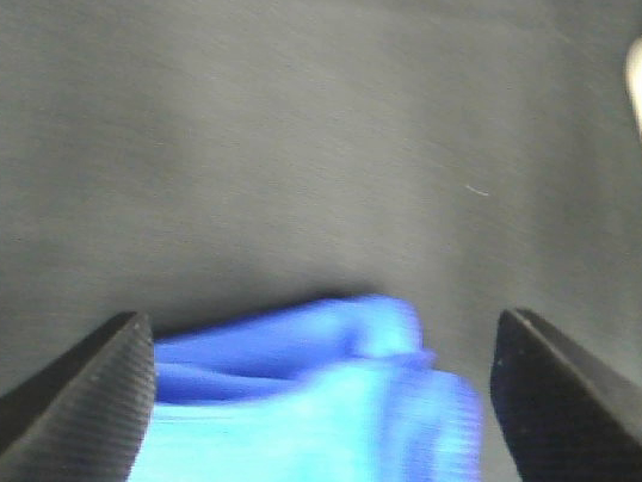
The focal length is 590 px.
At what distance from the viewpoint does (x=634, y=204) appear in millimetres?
441

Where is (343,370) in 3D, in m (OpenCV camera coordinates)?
(0.011, 0.062, 0.291)

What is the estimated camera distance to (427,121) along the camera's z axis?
355 millimetres

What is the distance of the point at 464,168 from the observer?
14.52 inches

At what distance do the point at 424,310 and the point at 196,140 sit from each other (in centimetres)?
16.6

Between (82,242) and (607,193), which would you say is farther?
(607,193)

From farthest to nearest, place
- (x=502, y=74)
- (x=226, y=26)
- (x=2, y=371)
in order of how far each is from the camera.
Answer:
(x=502, y=74) > (x=226, y=26) > (x=2, y=371)

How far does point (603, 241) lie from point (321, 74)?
0.245 meters

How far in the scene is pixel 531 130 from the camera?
15.57 inches

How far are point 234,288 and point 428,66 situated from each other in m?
0.180

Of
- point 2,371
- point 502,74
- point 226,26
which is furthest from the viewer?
point 502,74

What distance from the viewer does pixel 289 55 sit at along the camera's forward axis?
0.311 m

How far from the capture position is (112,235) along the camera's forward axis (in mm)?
271

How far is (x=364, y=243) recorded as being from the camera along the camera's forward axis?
0.334m

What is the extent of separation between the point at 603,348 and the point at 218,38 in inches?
13.11

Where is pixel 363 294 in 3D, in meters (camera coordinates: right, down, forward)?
(0.024, 0.030, 0.333)

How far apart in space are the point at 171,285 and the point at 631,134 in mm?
358

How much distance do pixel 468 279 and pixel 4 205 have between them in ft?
0.844

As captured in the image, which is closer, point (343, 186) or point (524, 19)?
point (343, 186)

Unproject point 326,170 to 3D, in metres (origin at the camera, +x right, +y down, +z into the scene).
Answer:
(0.003, -0.039, 0.322)

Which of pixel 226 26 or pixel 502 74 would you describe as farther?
pixel 502 74

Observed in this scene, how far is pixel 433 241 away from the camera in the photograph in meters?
0.357

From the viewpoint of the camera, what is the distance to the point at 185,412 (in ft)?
0.822
